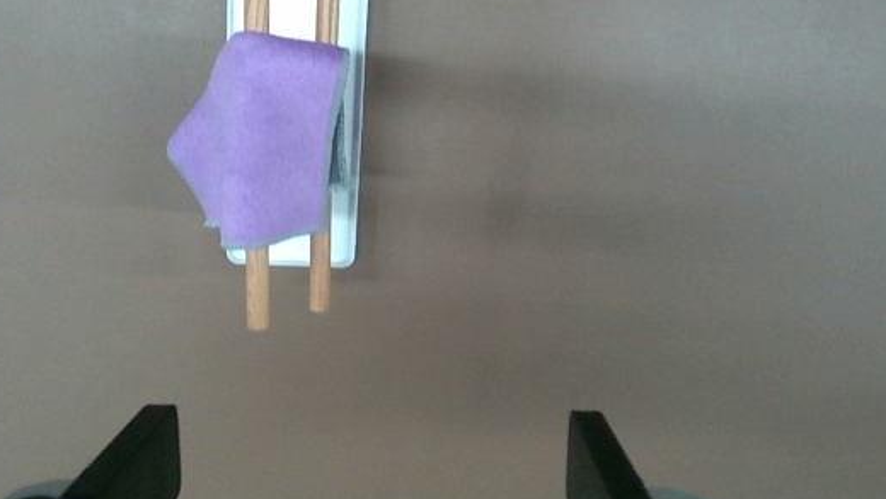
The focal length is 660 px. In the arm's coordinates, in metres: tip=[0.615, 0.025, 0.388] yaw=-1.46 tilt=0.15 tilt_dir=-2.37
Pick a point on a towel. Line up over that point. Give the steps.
Towel: pixel (261, 149)
Spot straight below the gripper: (359, 176)
Offset right in the image ≈ -0.059 m
Offset up in the image ≈ 0.043 m
Image right, in the arm's axes = (cos(yaw), sin(yaw)) = (cos(-1.46), sin(-1.46)) = (0.111, -0.994)
Image up, in the arm's axes = (-sin(yaw), cos(yaw)) = (0.994, 0.111)
Move = offset right * image right + offset up * image up = -0.059 * (0.111, -0.994) + 0.043 * (0.994, 0.111) = (0.036, 0.063) m
Goal = tip + move = (0.615, 0.025) + (0.036, 0.063) = (0.651, 0.088) m
Length of the move = sqrt(0.036^2 + 0.063^2) = 0.073 m
Lined up to begin with (within 0.02 m)? 0.073 >= 0.02, so no
